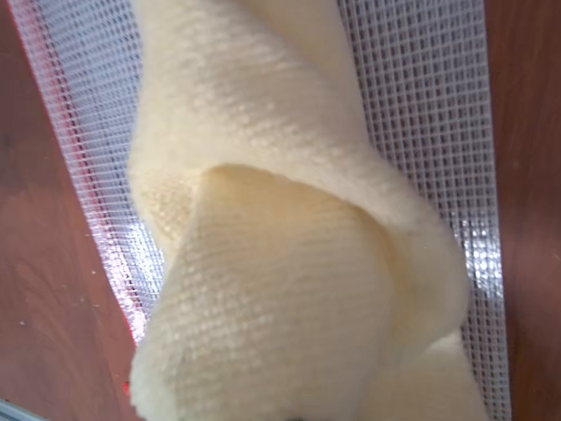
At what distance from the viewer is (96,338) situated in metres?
0.228

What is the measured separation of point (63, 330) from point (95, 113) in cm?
14.3

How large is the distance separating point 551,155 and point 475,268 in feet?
0.135

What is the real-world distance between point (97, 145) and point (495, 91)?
0.522 feet

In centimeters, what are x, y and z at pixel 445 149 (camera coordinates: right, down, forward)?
(5.3, -1.9, 11.8)

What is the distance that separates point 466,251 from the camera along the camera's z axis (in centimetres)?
12.6

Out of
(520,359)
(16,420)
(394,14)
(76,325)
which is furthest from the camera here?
(16,420)

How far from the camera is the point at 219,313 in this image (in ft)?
0.268

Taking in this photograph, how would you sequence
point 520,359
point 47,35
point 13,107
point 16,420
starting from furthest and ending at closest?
point 16,420 → point 13,107 → point 47,35 → point 520,359

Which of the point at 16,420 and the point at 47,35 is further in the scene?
the point at 16,420

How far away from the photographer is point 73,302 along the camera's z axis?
22.3 centimetres

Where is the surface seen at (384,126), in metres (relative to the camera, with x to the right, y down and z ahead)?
(0.035, -0.026, 0.122)

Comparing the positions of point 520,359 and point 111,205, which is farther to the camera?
point 111,205

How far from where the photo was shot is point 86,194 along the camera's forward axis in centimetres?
18.5

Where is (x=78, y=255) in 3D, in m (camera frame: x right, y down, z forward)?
(-0.109, 0.022, 0.205)

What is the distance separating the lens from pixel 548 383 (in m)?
0.133

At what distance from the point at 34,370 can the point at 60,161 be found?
17.0 centimetres

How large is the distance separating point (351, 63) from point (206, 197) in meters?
0.058

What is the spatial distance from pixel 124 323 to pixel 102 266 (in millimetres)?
34

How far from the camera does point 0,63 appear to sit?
175mm

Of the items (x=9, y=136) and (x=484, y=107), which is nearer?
(x=484, y=107)

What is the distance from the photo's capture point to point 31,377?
10.89 inches

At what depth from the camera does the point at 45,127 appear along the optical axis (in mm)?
178
